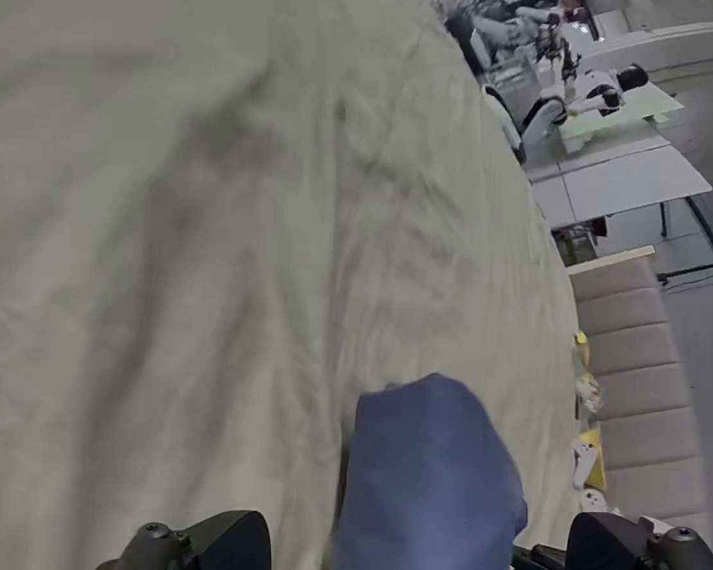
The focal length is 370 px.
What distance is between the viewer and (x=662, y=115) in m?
2.74

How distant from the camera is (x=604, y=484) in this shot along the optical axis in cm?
73.9

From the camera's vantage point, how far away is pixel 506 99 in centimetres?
300.1

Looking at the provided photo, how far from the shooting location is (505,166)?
78.6 centimetres

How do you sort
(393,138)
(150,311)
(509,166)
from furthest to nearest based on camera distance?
(509,166)
(393,138)
(150,311)

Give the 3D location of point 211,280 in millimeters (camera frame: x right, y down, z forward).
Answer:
(-53, -3, 130)

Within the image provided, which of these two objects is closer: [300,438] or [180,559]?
[180,559]

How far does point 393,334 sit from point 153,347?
0.15 m

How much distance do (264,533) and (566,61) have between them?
3.09m

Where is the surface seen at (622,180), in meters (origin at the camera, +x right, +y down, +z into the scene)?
(2.290, -1.051, 2.637)

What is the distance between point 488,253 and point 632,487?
2.863 ft

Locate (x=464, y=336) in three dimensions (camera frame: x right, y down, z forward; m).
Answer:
(0.097, 0.045, 0.320)

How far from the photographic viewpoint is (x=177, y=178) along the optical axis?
0.13m

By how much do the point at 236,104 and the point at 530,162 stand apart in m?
4.25

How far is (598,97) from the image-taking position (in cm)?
216.3

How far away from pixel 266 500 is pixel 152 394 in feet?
0.18

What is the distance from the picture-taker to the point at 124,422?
0.09 m

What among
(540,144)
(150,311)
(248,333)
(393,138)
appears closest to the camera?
(150,311)

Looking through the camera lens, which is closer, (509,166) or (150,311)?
(150,311)

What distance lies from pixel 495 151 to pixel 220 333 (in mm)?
733

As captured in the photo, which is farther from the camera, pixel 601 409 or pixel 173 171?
pixel 601 409

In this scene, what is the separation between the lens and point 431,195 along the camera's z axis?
33.5 centimetres

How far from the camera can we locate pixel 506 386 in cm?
40.0
